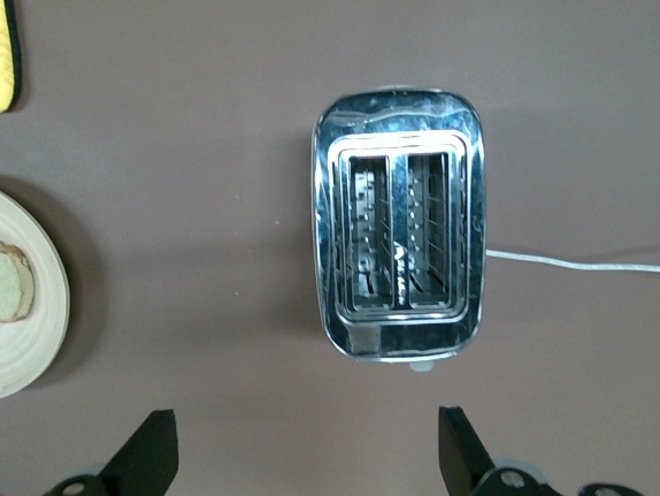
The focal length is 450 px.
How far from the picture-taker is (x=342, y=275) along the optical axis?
405mm

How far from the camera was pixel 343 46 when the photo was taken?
546 millimetres

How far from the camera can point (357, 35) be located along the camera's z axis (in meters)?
0.543

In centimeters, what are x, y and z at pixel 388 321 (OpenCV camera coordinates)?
(5.3, 6.8, 40.8)

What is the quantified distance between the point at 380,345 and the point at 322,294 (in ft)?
0.239

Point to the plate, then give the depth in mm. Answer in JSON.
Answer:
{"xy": [36, 345], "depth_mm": 589}

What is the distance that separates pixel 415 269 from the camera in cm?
46.9

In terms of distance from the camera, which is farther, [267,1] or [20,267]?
[20,267]

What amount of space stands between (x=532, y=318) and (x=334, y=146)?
1.244 feet

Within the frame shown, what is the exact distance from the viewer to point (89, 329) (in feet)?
2.022

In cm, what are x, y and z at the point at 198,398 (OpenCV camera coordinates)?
(-18.4, 21.1, 62.2)

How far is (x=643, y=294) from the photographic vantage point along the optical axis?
574 mm

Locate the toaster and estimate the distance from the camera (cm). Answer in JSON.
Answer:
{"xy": [399, 224], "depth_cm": 39.7}

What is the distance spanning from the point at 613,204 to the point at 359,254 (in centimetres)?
35.0

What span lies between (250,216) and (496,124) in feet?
1.089

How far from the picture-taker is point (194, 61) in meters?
0.556

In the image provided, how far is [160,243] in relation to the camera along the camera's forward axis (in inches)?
23.31

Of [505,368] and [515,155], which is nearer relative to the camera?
[515,155]

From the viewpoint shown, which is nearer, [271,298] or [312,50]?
[312,50]
